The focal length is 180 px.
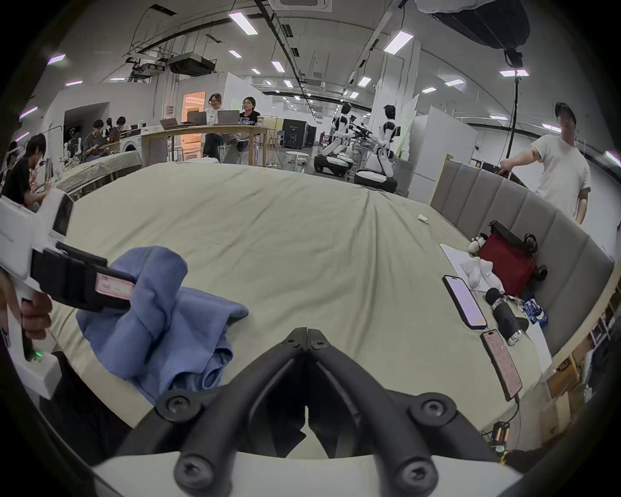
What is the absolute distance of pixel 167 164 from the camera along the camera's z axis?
3.096ft

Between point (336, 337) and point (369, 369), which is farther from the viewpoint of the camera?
point (336, 337)

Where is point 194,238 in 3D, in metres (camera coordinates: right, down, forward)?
(-0.244, -0.021, 0.340)

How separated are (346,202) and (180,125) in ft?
6.953

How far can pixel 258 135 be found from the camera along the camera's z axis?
7.708 ft

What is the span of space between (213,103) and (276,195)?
268.0 centimetres

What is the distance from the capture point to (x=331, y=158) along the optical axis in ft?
11.137

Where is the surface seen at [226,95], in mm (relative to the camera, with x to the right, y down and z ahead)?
(-3051, -5520, 4670)

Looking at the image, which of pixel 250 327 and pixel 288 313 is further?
pixel 288 313

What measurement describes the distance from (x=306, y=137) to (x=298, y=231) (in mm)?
8334

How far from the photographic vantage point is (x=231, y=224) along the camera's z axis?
0.409 metres

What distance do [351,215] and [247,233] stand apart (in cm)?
34.3

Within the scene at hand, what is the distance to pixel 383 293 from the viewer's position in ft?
1.022

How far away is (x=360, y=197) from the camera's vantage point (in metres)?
0.795

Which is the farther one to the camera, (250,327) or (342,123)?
(342,123)

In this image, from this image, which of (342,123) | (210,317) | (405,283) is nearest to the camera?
(210,317)

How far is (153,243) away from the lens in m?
0.297

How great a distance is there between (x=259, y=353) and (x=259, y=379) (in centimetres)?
15.6

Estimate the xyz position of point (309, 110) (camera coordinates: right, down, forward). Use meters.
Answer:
(-0.059, -6.101, 6.678)

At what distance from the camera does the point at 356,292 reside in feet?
0.991

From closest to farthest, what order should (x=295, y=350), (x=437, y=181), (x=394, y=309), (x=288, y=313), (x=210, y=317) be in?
(x=295, y=350)
(x=210, y=317)
(x=288, y=313)
(x=394, y=309)
(x=437, y=181)

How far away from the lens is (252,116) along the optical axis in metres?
2.021

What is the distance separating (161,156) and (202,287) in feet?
9.921
